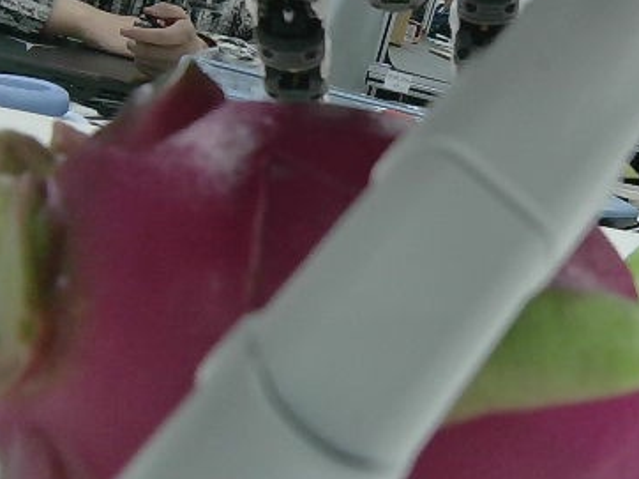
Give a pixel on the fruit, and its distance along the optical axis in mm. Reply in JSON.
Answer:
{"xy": [196, 331], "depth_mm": 101}

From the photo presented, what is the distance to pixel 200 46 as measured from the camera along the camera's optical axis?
987 mm

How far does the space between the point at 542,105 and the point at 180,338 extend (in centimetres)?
5.6

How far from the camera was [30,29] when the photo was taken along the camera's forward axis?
3.307 feet

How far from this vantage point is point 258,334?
0.221 ft

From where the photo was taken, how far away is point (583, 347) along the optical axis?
10.1cm

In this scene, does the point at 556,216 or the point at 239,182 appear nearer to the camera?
the point at 556,216

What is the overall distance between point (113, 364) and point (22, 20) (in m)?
0.993

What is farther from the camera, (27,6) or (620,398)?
(27,6)

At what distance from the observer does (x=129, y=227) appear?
0.107m

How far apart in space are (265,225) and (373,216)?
3.9 centimetres

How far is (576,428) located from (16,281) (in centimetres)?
7.5

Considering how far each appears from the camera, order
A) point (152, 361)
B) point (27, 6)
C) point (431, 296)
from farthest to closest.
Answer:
point (27, 6) > point (152, 361) > point (431, 296)

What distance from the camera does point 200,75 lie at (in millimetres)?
134

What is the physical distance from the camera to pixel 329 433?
0.064 m

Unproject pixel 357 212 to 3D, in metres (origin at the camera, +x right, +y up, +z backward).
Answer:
(0.003, 0.002, -0.067)

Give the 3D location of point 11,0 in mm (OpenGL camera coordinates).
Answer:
(-363, 284, -990)

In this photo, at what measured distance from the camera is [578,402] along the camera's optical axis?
10.4 centimetres
